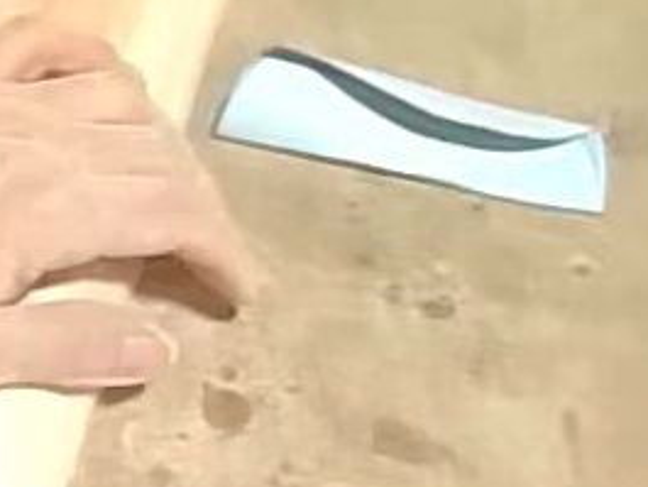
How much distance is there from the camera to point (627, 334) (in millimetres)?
441

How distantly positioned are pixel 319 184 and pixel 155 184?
0.091m

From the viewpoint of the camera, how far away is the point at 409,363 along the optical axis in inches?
16.88

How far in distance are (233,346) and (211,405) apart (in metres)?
0.019

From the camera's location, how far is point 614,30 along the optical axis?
499mm

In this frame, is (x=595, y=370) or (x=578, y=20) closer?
(x=595, y=370)

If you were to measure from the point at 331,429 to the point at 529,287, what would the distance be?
0.246ft

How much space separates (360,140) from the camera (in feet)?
1.503

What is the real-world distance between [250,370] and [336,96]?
9.1 cm

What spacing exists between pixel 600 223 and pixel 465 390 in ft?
0.234

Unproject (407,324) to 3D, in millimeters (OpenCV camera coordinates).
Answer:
(24, 23, 435)

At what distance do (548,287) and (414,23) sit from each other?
10.3 cm

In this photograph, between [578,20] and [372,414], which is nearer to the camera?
[372,414]

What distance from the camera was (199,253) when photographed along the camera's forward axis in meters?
0.384

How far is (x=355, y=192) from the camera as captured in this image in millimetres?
459

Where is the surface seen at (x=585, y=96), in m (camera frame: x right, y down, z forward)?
(0.082, -0.047, 0.483)

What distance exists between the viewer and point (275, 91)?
1.501 ft

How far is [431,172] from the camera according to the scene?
0.458m

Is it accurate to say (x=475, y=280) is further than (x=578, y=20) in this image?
No

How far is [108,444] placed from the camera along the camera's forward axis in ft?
1.334

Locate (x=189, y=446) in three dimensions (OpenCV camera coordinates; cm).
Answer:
(-3.7, 5.6, 41.0)
